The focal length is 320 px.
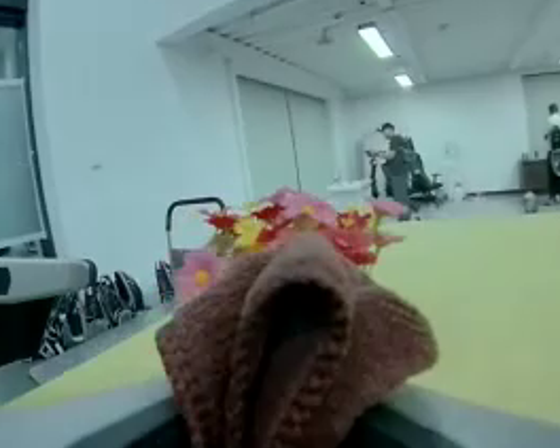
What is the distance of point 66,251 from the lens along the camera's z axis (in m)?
2.091

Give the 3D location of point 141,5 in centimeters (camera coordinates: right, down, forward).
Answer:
(-131.5, -206.6, 251.1)

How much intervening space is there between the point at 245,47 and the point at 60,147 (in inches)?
109.79

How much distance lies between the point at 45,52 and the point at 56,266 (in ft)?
8.458

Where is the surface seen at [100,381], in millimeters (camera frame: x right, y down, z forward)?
(-205, 184, 323)

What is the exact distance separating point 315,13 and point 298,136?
2465 millimetres

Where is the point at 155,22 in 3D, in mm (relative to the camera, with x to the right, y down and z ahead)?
(-1209, -1962, 2672)

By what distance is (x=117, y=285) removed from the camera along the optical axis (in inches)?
81.11

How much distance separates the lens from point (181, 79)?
3.018 m

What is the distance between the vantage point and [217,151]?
3.509 m

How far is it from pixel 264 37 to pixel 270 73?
2.582 ft

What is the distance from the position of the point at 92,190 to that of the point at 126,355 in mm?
2281

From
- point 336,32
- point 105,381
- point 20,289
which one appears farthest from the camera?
point 336,32

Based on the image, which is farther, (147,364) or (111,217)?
(111,217)

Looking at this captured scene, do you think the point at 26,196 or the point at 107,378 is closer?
the point at 107,378

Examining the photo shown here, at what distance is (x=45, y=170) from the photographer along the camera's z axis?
201.2cm

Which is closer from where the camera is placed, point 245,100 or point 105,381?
point 105,381

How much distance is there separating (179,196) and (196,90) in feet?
3.885

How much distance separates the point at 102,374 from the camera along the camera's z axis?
338mm

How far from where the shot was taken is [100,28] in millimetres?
2195

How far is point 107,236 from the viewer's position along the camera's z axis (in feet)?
7.715

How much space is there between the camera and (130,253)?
8.320ft

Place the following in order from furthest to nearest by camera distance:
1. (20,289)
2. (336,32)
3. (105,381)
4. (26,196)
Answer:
(336,32) > (26,196) > (105,381) > (20,289)
